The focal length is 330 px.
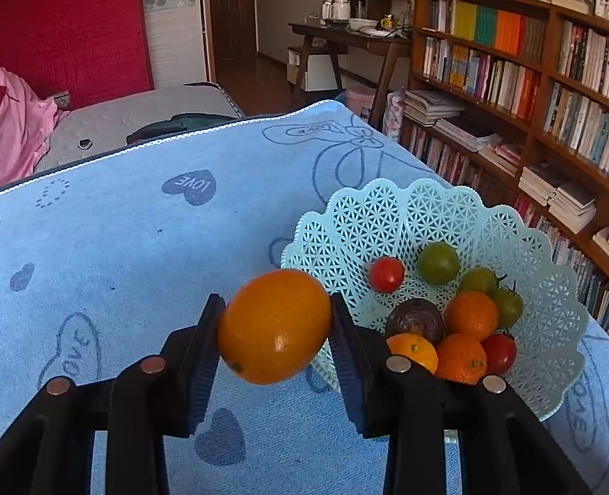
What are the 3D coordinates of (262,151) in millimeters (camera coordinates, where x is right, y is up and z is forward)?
(-55, 126, 413)

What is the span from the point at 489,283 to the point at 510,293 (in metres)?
0.020

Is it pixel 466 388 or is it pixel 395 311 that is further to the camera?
pixel 395 311

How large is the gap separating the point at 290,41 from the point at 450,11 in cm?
279.6

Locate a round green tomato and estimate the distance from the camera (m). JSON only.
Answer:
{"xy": [438, 263], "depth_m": 0.237}

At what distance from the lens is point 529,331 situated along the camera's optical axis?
194 millimetres

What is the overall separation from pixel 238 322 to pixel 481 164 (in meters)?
1.543

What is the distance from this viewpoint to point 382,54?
1475 mm

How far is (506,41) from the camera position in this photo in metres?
1.006

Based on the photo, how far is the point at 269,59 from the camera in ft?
14.034

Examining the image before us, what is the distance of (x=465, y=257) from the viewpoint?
0.263m

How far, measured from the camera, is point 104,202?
331 mm

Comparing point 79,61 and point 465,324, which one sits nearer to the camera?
point 465,324

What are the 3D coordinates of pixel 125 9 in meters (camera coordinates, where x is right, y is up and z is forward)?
(-1.477, 1.987, 1.894)

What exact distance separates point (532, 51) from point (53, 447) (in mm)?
1559

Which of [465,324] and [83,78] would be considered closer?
[465,324]

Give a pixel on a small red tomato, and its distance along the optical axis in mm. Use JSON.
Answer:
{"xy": [386, 273], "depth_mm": 236}

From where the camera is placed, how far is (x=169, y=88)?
1.883 meters

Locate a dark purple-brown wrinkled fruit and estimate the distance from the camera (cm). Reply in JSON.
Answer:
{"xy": [414, 320], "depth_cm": 19.5}

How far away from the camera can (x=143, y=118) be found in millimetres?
1450
